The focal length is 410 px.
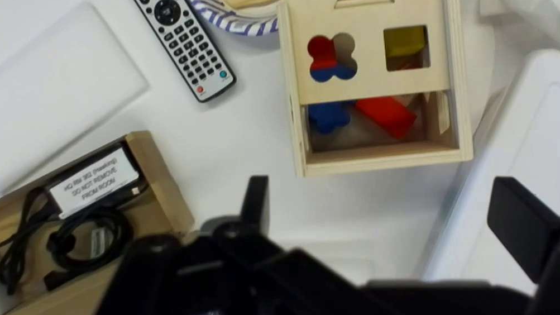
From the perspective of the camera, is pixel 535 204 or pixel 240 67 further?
pixel 240 67

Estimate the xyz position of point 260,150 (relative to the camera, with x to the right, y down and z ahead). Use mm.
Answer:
(-22, -8, 467)

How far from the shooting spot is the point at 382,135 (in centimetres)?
40.8

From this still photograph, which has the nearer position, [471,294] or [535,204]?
[471,294]

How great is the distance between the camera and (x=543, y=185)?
1.076 ft

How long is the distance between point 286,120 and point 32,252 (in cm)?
34.5

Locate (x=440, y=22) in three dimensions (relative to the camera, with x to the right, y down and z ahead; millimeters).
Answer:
(117, -99, 291)

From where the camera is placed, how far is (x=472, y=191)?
0.331m

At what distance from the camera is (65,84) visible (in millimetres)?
490

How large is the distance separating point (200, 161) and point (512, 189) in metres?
0.380

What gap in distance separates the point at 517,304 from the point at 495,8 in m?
0.403

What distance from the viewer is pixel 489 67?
0.428m

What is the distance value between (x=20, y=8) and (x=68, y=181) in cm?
21.3

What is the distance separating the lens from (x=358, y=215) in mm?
461

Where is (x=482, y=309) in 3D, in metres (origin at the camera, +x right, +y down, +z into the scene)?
(0.044, 0.033, 0.087)

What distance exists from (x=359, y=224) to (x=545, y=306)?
39.0 centimetres

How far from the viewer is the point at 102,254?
0.487 m

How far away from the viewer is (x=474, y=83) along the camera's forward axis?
1.417 ft

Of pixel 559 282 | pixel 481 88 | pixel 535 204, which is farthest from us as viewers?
pixel 481 88

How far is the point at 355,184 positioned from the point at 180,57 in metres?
0.238

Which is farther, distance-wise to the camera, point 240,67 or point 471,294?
point 240,67

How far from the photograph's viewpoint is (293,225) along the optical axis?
472mm

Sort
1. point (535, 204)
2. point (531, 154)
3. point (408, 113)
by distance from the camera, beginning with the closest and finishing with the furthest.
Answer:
point (535, 204), point (531, 154), point (408, 113)
